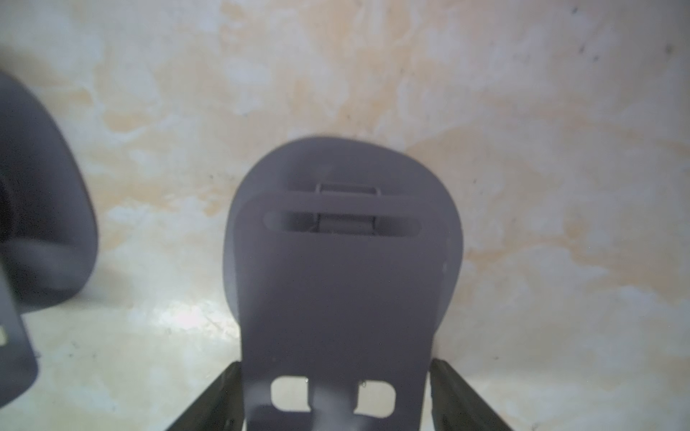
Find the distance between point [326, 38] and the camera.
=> That's 0.068 meters.
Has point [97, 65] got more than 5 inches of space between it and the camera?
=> no
